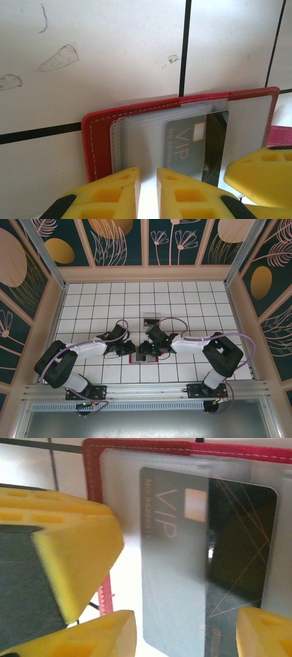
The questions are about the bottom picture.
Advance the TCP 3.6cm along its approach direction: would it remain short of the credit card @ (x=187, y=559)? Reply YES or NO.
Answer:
NO
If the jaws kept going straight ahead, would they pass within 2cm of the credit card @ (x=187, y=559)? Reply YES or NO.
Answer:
YES
